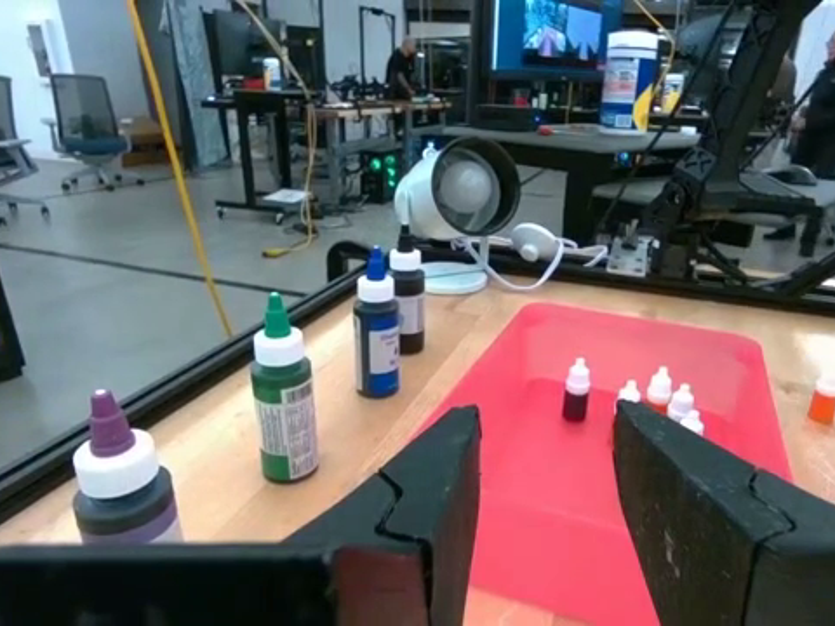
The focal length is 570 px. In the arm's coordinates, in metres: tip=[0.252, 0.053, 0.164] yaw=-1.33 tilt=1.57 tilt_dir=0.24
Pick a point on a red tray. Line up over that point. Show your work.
Red tray: at (557, 562)
Where the gripper would land: below the image
Gap right in the image: about 0.028 m
Gap up in the image: about 0.113 m
Image right, in the arm's axes = (cos(yaw), sin(yaw)) = (cos(-1.33), sin(-1.33)) = (0.238, -0.971)
Image up, in the arm's axes = (-sin(yaw), cos(yaw)) = (0.971, 0.238)
Move = gap right * image right + gap up * image up = 0.028 * (0.238, -0.971) + 0.113 * (0.971, 0.238) = (0.116, 0.000) m
Target = tip + move = (0.252, 0.053) + (0.116, 0.000) = (0.368, 0.053) m
Length of the move = sqrt(0.116^2 + 0.000^2) = 0.116 m
Lined up already (within 0.02 m)? 0.116 >= 0.02, so no
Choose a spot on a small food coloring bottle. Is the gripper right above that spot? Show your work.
Small food coloring bottle: at (576, 397)
Where the gripper would land: below the image
Gap right in the image: about 0.060 m
Gap up in the image: about 0.281 m
Image right, in the arm's axes = (cos(yaw), sin(yaw)) = (cos(-1.33), sin(-1.33)) = (0.238, -0.971)
Image up, in the arm's axes = (-sin(yaw), cos(yaw)) = (0.971, 0.238)
Move = gap right * image right + gap up * image up = 0.060 * (0.238, -0.971) + 0.281 * (0.971, 0.238) = (0.287, 0.009) m
Target = tip + move = (0.252, 0.053) + (0.287, 0.009) = (0.539, 0.062) m
Length of the move = sqrt(0.287^2 + 0.009^2) = 0.287 m
Lined up (within 0.02 m)? 0.287 >= 0.02, so no
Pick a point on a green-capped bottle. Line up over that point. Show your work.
Green-capped bottle: at (282, 366)
Where the gripper would land: below the image
Gap right in the image: about -0.125 m
Gap up in the image: about 0.194 m
Image right, in the arm's axes = (cos(yaw), sin(yaw)) = (cos(-1.33), sin(-1.33)) = (0.238, -0.971)
Image up, in the arm's axes = (-sin(yaw), cos(yaw)) = (0.971, 0.238)
Move = gap right * image right + gap up * image up = -0.125 * (0.238, -0.971) + 0.194 * (0.971, 0.238) = (0.159, 0.168) m
Target = tip + move = (0.252, 0.053) + (0.159, 0.168) = (0.411, 0.221) m
Length of the move = sqrt(0.159^2 + 0.168^2) = 0.231 m
Lined up already (within 0.02 m)? 0.231 >= 0.02, so no
